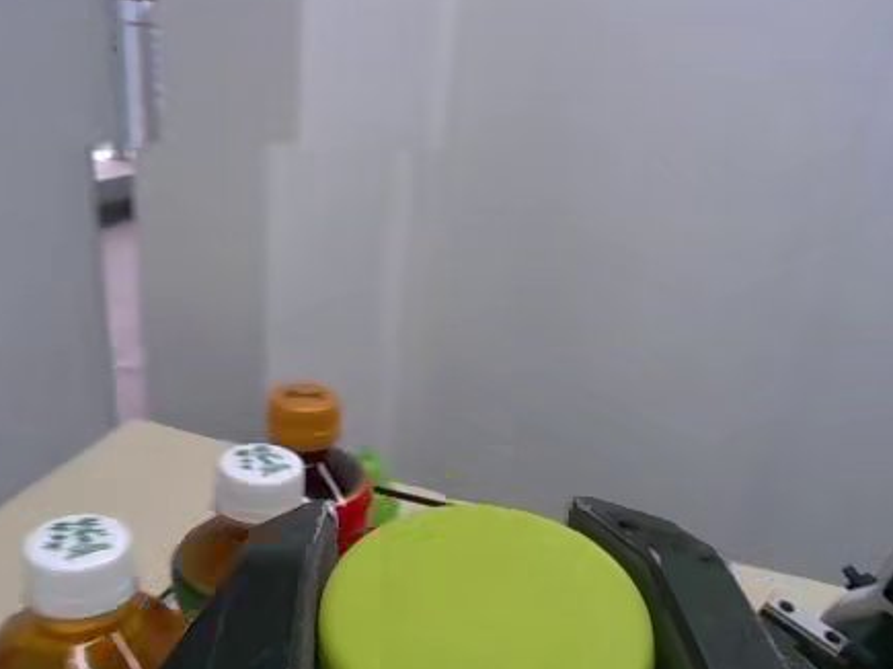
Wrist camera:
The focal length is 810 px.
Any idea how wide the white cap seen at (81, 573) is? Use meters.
About 0.030 m across.
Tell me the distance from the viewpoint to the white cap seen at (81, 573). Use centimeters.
Roughly 22.6 cm.
